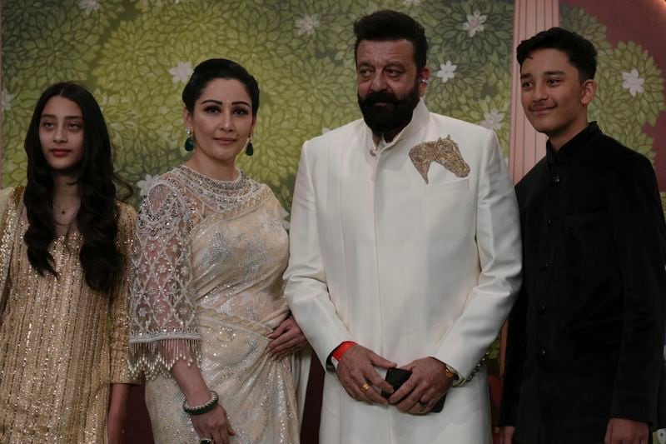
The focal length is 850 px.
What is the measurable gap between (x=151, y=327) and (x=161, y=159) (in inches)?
60.0

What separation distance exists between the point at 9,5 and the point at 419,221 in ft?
8.28

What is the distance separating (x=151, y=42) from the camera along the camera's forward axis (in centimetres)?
394

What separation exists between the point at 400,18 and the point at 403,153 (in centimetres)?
41

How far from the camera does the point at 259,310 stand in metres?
2.71

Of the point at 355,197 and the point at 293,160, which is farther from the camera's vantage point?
the point at 293,160

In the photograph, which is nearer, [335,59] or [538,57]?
[538,57]

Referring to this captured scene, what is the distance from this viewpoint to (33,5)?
3990 millimetres

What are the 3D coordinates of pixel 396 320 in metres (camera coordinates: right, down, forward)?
(0.19, 0.29, 2.52)

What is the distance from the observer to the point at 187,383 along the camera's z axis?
252cm

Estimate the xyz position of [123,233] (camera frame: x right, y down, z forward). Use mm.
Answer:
(-713, 40, 2879)

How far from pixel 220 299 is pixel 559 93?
124cm

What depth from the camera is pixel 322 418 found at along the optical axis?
2680 millimetres

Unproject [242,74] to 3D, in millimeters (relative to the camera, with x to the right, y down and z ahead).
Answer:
(-302, -493, 2826)

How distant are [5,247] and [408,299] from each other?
4.34 ft

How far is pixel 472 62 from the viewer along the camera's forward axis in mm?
3879

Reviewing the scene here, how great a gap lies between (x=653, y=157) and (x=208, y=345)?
236 cm

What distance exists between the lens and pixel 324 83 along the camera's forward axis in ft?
12.9

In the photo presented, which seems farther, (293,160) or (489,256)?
(293,160)

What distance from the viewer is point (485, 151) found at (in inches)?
101

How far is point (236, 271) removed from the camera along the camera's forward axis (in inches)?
105
